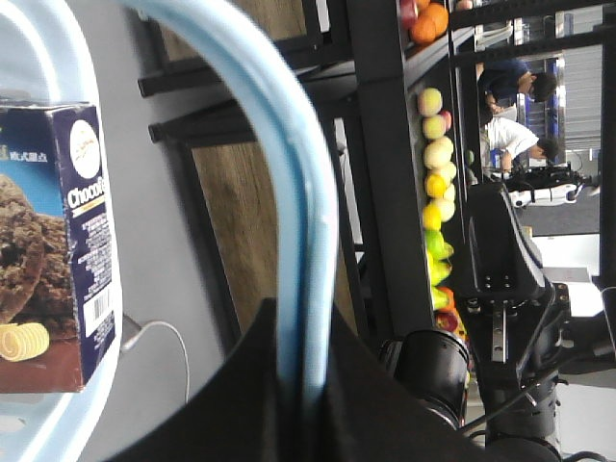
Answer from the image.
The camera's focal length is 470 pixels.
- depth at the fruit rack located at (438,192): 1.41 m
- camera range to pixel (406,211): 1.13 m
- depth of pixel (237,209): 1.34 m
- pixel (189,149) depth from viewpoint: 1.35 m
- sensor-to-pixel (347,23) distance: 0.97 m
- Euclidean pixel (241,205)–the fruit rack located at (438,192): 0.58 m
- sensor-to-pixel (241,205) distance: 1.33 m
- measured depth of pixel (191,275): 1.42 m
